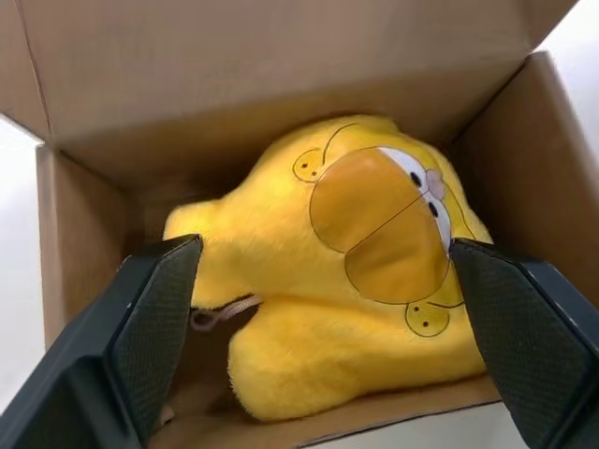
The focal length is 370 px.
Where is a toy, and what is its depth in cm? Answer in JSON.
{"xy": [340, 224], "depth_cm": 10.7}
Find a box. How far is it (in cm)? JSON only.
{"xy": [161, 98], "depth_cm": 11.2}
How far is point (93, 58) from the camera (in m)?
0.107
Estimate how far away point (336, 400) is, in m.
0.114
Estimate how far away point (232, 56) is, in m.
0.109
